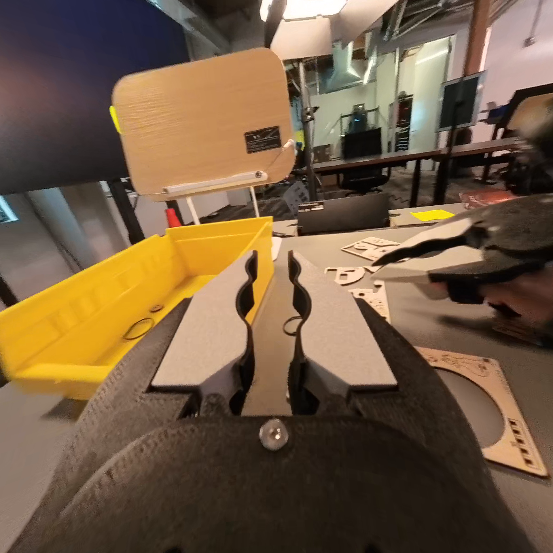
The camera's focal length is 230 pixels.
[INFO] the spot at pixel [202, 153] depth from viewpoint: 466 mm
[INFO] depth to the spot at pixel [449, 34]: 4276 mm
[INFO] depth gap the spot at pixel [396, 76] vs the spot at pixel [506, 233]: 4616 mm
